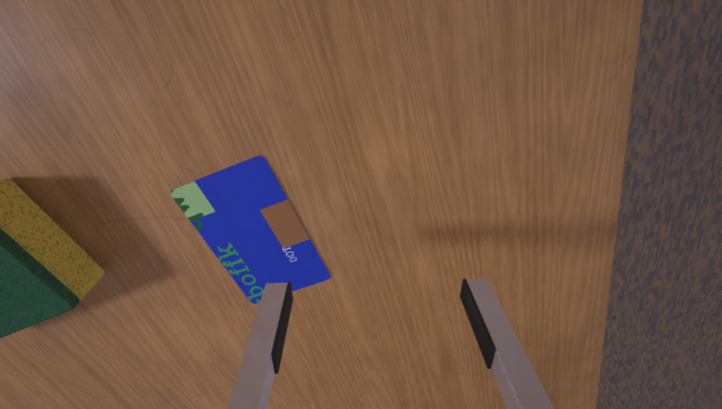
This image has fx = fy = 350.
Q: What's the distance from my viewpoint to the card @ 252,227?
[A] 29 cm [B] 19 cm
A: B
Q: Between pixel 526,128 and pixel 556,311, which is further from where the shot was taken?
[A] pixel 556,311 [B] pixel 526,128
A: A
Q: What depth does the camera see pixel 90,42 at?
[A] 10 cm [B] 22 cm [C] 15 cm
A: C
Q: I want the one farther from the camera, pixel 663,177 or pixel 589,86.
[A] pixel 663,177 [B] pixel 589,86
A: A
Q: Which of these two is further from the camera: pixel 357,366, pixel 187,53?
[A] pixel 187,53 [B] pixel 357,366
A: B
